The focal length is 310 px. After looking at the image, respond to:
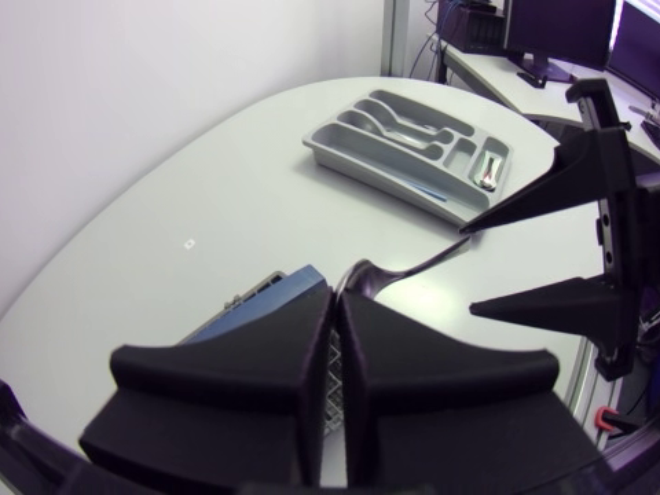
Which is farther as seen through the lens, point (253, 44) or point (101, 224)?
point (253, 44)

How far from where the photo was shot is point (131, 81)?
18.71 inches

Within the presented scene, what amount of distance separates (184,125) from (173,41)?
8.20 inches

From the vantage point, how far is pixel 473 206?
1.647ft

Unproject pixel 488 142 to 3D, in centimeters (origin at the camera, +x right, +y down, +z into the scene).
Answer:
(34.4, -22.3, 58.4)

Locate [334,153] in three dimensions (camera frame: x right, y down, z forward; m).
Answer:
(0.008, -0.161, 0.518)

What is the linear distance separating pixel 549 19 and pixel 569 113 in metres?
0.396

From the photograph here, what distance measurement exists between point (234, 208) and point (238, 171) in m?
0.104

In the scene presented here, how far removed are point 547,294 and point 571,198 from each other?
4.3cm

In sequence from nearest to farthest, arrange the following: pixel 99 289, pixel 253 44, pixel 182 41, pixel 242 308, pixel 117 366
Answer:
pixel 117 366
pixel 242 308
pixel 99 289
pixel 182 41
pixel 253 44

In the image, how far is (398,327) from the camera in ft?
0.208

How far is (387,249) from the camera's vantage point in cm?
46.4

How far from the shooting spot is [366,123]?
0.609 meters

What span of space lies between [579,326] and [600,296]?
0.057 feet

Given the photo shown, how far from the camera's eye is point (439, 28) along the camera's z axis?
106.3 cm

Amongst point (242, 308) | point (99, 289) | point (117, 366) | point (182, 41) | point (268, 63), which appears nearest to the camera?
point (117, 366)

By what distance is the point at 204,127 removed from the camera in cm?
69.3

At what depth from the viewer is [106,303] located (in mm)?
417

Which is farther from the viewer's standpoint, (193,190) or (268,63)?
(268,63)

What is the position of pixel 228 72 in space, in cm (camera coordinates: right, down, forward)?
(-25.6, -43.2, 65.9)

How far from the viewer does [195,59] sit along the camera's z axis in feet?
1.863

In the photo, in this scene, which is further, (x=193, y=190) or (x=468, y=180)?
(x=193, y=190)

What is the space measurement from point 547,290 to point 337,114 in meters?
0.566
